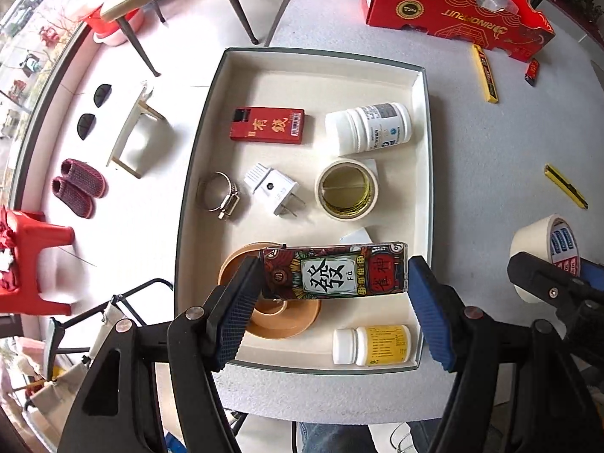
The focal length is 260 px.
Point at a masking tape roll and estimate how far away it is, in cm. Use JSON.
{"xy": [345, 190], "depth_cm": 22.9}
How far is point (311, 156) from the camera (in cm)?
23.8
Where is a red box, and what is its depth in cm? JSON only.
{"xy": [393, 1], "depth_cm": 24.3}
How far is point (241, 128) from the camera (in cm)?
22.7
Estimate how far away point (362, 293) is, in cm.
11.0
